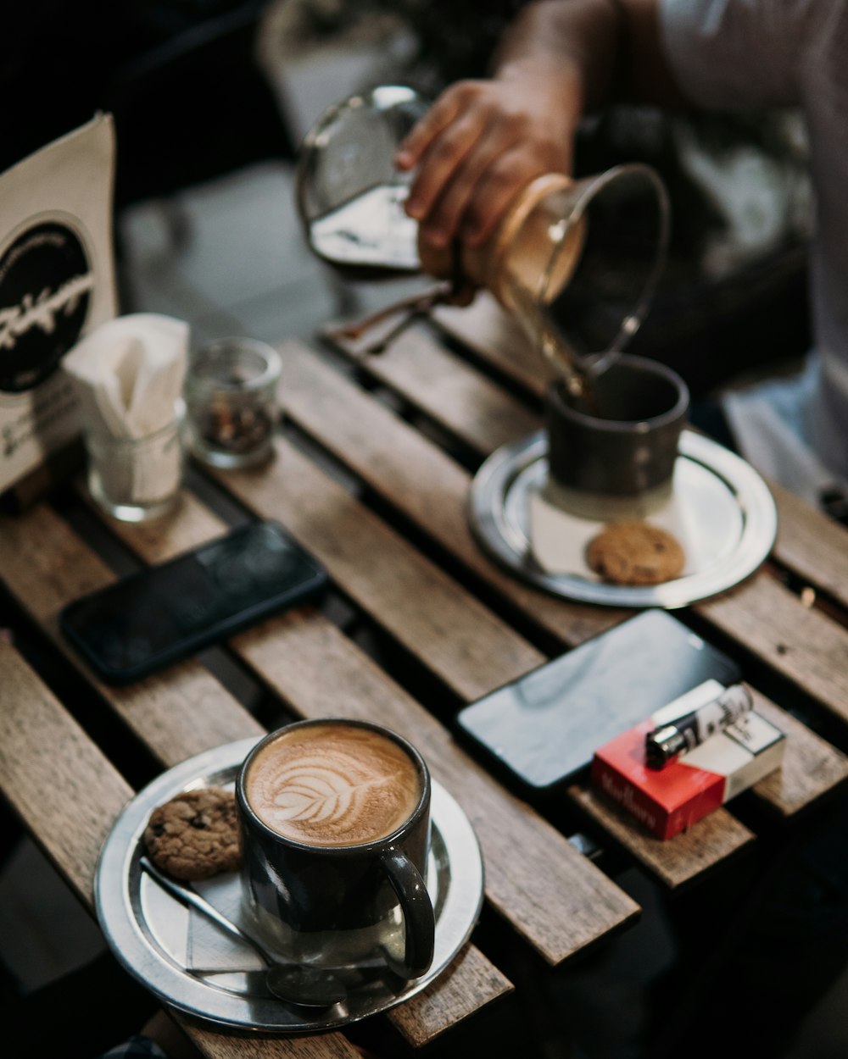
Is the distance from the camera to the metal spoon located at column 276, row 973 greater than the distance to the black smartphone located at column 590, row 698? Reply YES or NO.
NO.
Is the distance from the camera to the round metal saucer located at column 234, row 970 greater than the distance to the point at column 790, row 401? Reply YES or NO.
NO.
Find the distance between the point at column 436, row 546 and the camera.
112.1 centimeters.
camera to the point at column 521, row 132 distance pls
110.1 centimeters.
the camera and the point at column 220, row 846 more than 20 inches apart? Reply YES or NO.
YES.
